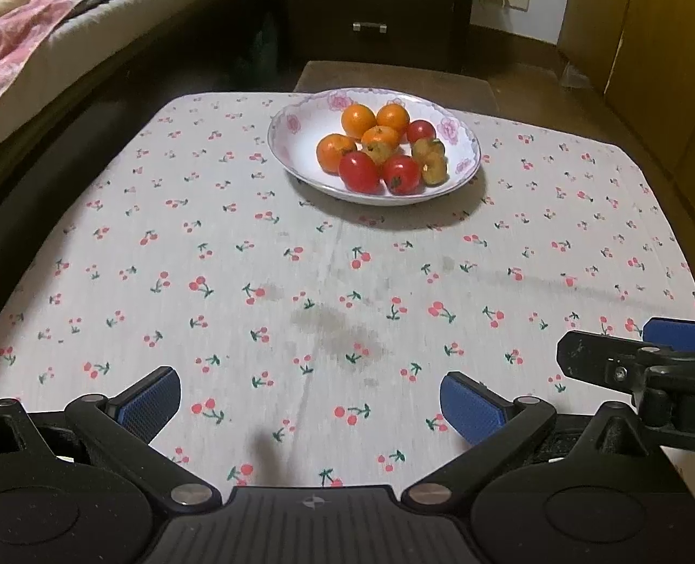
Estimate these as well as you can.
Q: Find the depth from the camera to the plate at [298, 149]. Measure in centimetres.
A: 34.3
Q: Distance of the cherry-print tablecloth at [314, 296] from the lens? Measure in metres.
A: 0.260
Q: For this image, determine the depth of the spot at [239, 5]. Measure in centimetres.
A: 71.7
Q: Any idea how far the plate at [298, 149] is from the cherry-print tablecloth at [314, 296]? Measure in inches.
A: 6.0
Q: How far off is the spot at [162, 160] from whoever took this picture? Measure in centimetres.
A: 34.7
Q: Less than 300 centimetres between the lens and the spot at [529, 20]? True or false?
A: True
